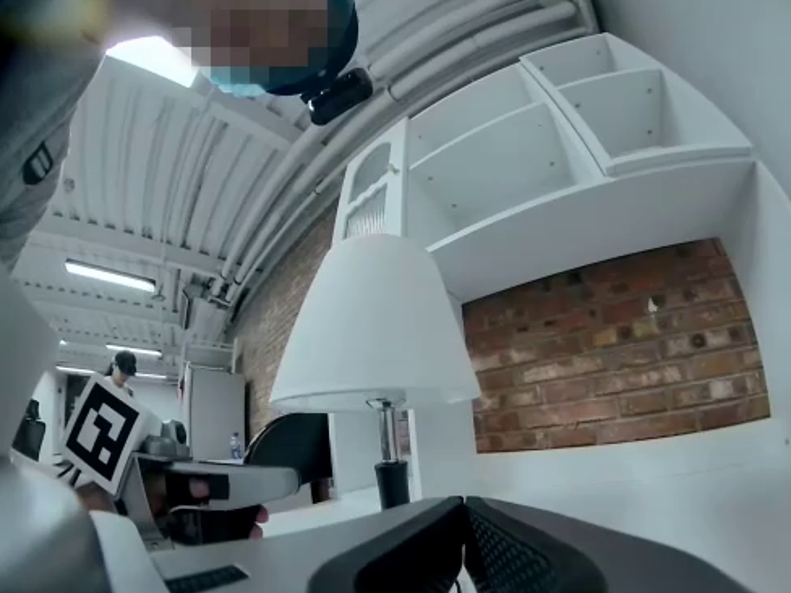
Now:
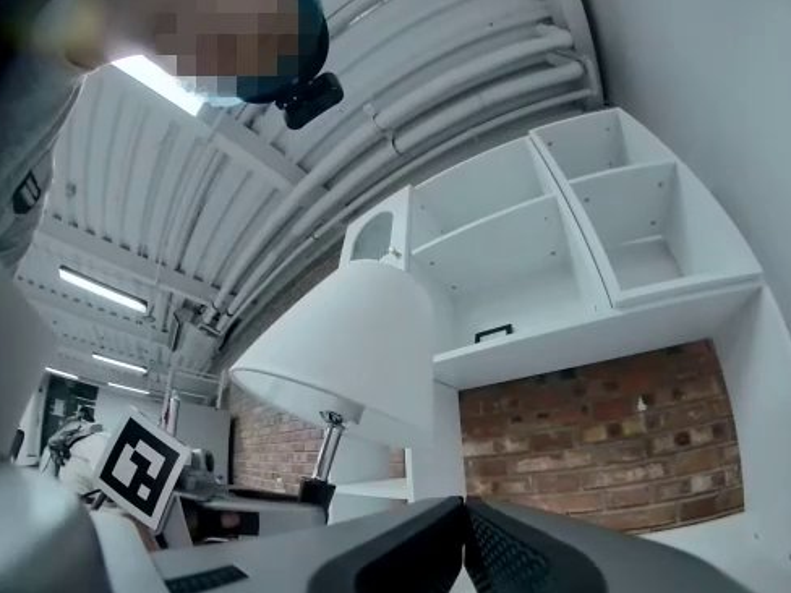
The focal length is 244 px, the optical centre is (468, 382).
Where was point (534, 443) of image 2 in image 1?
[541, 351]
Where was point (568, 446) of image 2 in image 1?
[576, 351]
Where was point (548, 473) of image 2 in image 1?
[557, 381]
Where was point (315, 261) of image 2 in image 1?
[318, 218]
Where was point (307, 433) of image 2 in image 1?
hidden
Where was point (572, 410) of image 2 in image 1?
[580, 315]
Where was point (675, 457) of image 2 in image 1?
[691, 360]
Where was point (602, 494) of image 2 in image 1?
[615, 401]
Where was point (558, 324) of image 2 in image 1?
[552, 196]
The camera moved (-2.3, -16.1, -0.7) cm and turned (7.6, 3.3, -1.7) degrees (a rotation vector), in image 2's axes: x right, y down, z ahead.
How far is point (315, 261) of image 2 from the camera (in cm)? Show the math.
Match in image 1: (318, 218)
Lens distortion: too large to triangulate
Depth ≈ 159.2 cm
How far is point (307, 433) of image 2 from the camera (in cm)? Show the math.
Match in image 1: hidden, so can't triangulate
Depth ≈ 113.7 cm
